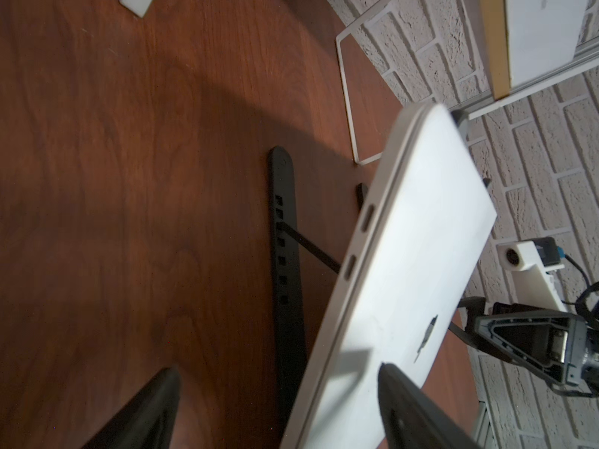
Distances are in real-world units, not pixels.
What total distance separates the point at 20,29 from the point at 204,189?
0.10m

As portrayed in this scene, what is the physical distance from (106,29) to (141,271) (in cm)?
12.7

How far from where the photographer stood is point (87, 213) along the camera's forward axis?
108mm

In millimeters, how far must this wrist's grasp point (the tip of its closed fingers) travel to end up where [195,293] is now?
71

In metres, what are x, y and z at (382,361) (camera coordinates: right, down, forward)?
(0.036, 0.056, 0.112)

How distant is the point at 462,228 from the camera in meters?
0.14

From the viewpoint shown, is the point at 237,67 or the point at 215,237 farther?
the point at 237,67

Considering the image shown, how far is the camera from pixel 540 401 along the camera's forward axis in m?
0.60

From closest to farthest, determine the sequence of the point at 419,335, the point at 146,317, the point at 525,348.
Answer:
the point at 146,317 < the point at 419,335 < the point at 525,348

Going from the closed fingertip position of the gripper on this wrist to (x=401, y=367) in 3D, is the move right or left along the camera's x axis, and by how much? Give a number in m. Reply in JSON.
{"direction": "right", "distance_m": 0.060}

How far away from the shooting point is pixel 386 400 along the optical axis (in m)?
0.09

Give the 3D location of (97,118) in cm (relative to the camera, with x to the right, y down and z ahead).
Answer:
(-10.2, -5.0, 12.0)

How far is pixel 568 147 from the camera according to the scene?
2.049 ft

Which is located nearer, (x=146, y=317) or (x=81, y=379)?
(x=81, y=379)

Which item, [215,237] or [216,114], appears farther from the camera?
[216,114]

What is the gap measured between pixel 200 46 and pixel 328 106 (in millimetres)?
187

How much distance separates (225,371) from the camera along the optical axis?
0.466 ft

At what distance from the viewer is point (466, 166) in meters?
0.11

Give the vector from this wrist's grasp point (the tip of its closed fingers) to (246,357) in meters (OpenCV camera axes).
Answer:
(-0.027, 0.027, 0.061)

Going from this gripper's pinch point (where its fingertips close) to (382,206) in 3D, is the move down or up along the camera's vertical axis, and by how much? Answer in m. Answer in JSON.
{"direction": "up", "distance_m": 0.057}

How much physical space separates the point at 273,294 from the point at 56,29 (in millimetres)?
182

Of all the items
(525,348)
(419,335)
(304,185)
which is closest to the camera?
(419,335)

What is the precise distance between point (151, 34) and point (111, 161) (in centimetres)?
9.0

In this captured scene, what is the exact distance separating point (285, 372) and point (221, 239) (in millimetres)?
95

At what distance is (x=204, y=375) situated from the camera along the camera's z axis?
0.433 feet

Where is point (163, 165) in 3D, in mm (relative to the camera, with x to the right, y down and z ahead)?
(-79, -32, 142)

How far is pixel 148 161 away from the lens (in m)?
0.14
